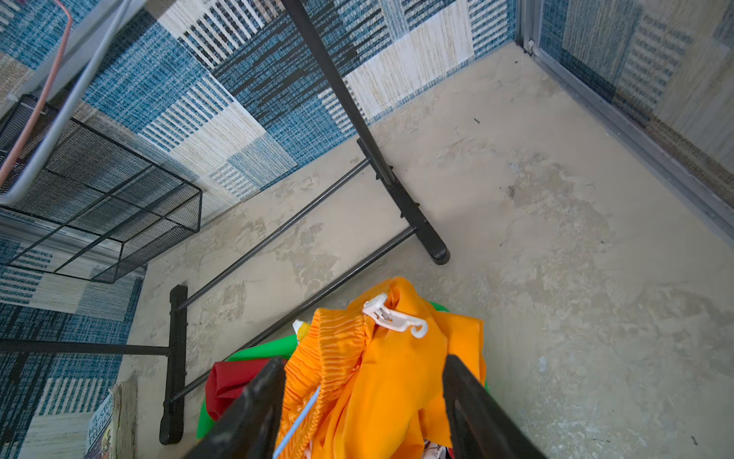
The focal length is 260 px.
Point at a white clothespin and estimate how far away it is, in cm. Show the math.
Location: (391, 319)
Edges: (369, 300), (422, 336)
Apparent size = sqrt((422 - 369)**2 + (336 - 300)**2) = 64 px
Actual size ~ 4.7 cm
Depth = focal length * actual size / apparent size = 260 * 4.7 / 64 = 19.1 cm
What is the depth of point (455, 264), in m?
0.38
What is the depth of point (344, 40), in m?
0.48
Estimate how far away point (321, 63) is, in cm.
28.3
